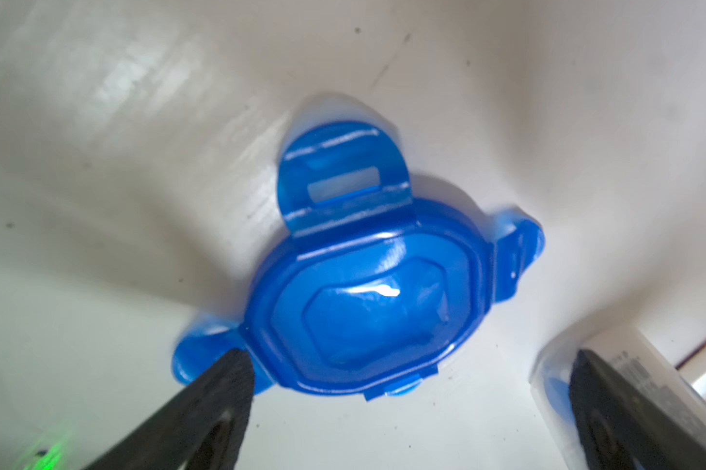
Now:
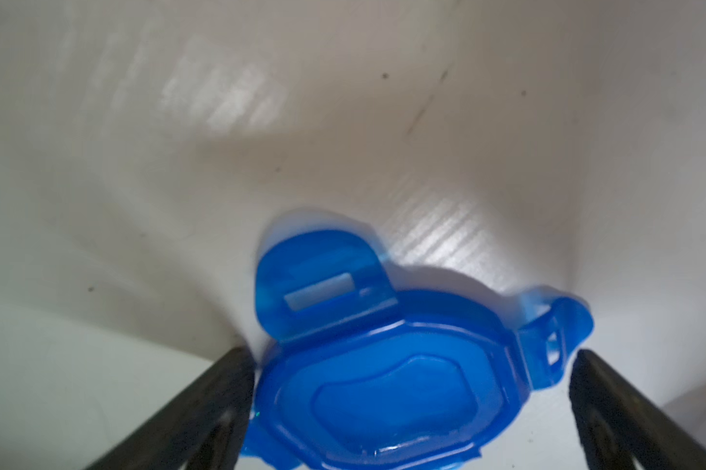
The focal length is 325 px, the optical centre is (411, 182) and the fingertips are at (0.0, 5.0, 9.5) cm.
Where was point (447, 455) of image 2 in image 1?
[410, 371]
